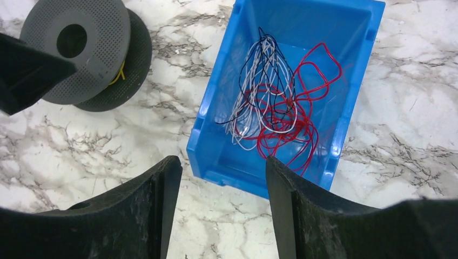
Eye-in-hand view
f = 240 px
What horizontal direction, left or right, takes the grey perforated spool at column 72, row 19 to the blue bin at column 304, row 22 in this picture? Right
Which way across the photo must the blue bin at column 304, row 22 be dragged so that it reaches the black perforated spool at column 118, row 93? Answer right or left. Left
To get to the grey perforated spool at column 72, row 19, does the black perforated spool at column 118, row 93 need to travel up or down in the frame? Up
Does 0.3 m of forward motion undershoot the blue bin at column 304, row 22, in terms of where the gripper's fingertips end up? No
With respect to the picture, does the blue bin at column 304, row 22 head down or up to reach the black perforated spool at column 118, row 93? Down
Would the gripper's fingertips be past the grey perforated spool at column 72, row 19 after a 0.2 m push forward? No
